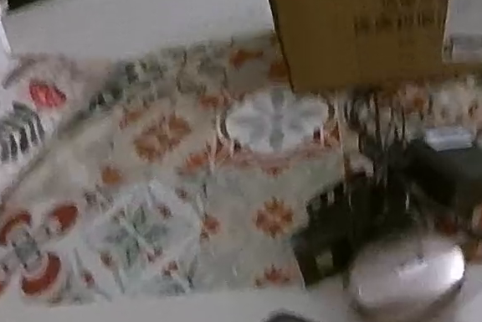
From this view, does the metallic oval case at (x=401, y=277) appear wider than 10 centimetres? no
With the gripper camera fixed, should the metallic oval case at (x=401, y=277) be shifted right or left to centre it horizontally? left
